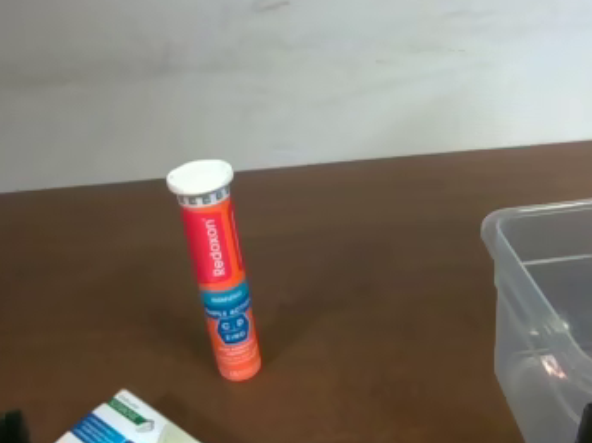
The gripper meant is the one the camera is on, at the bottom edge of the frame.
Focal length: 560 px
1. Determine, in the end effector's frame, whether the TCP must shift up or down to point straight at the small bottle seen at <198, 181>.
down
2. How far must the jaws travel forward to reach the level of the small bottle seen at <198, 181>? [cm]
19.1 cm
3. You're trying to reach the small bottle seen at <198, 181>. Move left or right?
left
